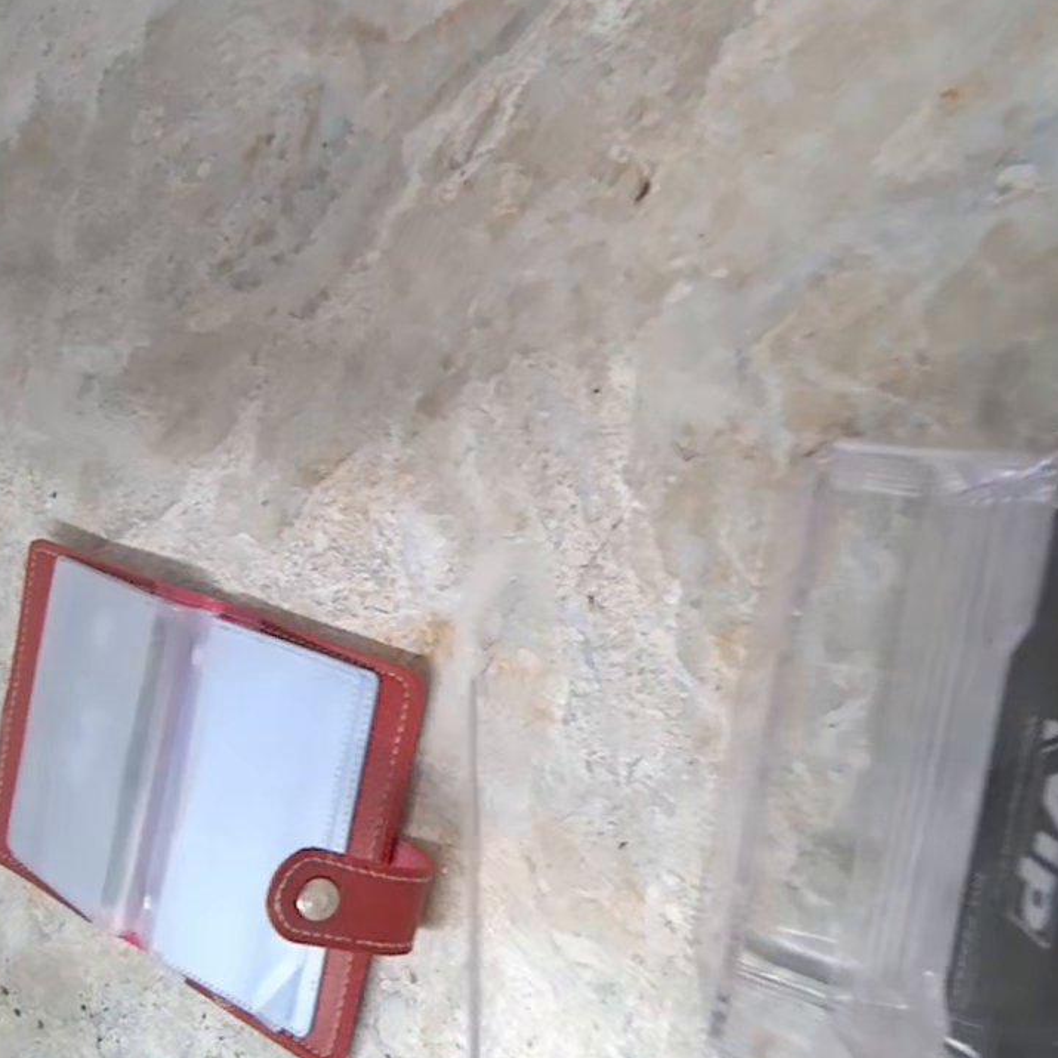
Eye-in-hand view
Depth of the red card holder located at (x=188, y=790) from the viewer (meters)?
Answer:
0.288 m
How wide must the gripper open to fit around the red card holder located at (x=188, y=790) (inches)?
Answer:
4.0 in
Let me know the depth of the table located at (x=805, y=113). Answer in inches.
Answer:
8.6 in
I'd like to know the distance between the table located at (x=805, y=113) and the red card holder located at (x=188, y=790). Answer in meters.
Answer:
0.227 m
